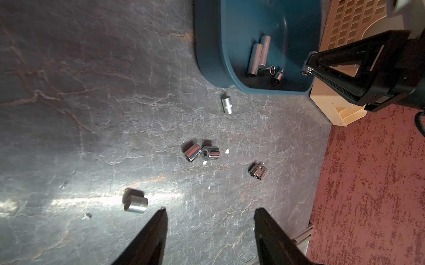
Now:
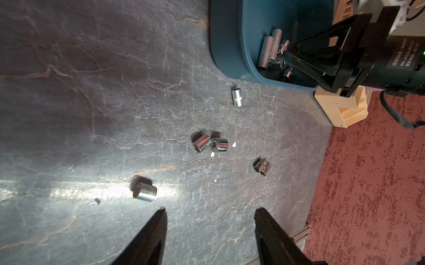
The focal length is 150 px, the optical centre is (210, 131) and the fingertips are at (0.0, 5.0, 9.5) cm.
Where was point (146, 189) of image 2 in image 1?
[136, 201]
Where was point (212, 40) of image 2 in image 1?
[198, 52]
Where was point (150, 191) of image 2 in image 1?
[140, 203]
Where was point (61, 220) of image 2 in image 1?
[54, 236]
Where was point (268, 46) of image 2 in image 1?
[257, 53]
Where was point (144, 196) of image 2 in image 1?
[135, 208]
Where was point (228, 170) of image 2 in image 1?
[222, 177]
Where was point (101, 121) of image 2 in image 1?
[89, 139]
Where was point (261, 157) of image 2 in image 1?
[257, 161]
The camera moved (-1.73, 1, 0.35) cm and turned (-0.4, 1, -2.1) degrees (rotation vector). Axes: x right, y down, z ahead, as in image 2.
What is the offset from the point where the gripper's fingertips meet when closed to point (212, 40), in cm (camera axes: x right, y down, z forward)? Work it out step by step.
Same point in image 1: (198, 52)
Lens distortion: small
Without the rotation = (198, 52) rotated by (0.4, -1, 2.1) degrees = (198, 50)
Parallax in x = 198 − 212 = -14 px
Pixels from centre = 198 − 210 = -12 px
Depth = (focal length × move right − pixels from centre × move ahead) ÷ parallax = (150 × (-1.73) − (-12) × 0.35) ÷ (-14) = (-259.5 − (-4.2)) ÷ (-14) = -255.3 ÷ (-14) = 18.2 cm
Right of the camera ≈ 0.2 cm
Down from the camera ≈ -10.4 cm
From the fingertips = (right, down, depth) − fingertips = (0.2, -10.4, 18.2) − (0.0, 5.0, 9.5) = (0.2, -15.4, 8.7) cm
Would closing now pinch that exact spot? no
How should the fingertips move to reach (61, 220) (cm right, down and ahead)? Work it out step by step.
Same point in image 1: (54, 236)
Lens distortion: small
Without the rotation = (54, 236) rotated by (0.4, -1, 2.1) degrees = (45, 230)
Parallax in x = 45 − 61 = -16 px
Pixels from centre = 45 − 210 = -165 px
Depth = (focal length × move right − pixels from centre × move ahead) ÷ parallax = (150 × (-1.73) − (-165) × 0.35) ÷ (-16) = (-259.5 − (-57.75)) ÷ (-16) = -201.75 ÷ (-16) = 12.6 cm
Right of the camera ≈ -12.6 cm
Down from the camera ≈ 7.1 cm
From the fingertips = (right, down, depth) − fingertips = (-12.6, 7.1, 12.6) − (0.0, 5.0, 9.5) = (-12.6, 2.1, 3.1) cm
Would closing now pinch that exact spot? no
